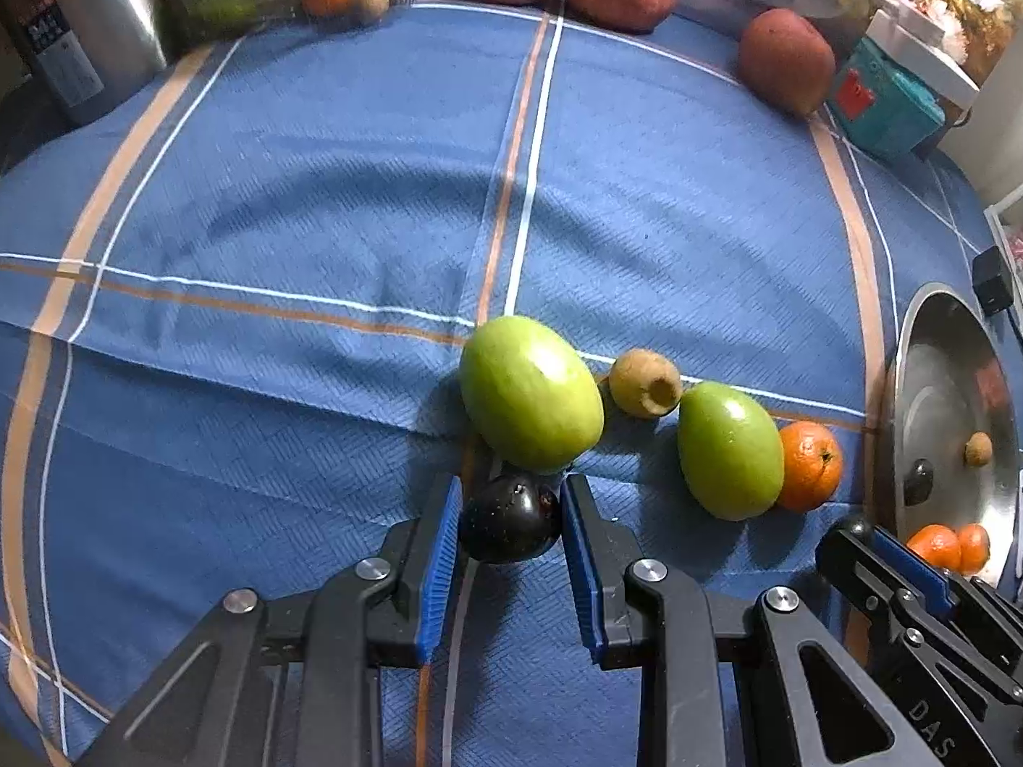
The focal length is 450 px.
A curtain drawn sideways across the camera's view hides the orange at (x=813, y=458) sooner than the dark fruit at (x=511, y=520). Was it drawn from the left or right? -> right
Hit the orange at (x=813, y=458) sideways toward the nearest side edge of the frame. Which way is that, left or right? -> right
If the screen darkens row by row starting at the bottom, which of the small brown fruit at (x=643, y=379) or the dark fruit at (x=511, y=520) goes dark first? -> the dark fruit
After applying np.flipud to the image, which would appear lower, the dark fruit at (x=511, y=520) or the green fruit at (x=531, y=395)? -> the green fruit
